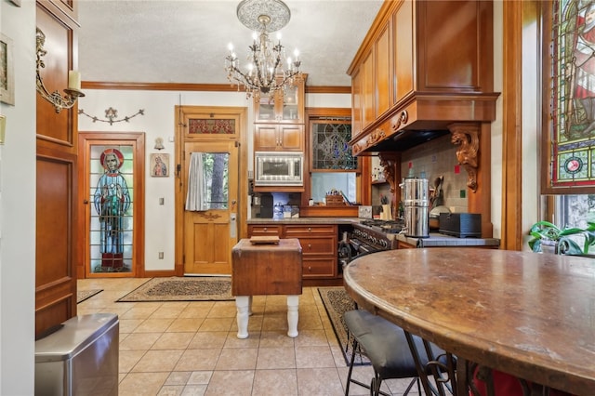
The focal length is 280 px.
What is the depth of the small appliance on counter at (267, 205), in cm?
419.9
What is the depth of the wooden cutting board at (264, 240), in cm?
244.5
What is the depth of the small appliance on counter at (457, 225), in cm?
200.4
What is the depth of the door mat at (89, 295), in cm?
352.6
